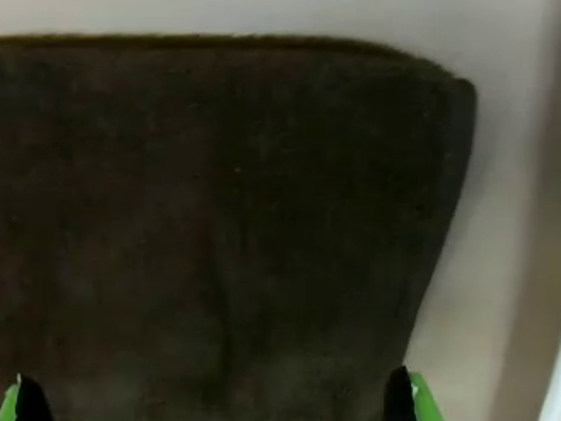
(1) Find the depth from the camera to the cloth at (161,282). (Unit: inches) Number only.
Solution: 6.5
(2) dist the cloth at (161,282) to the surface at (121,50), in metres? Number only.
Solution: 0.063
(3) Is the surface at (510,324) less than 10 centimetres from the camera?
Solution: Nope
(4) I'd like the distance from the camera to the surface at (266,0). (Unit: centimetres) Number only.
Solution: 14.7
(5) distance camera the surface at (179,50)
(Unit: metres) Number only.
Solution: 0.145
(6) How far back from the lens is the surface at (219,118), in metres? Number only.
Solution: 0.151
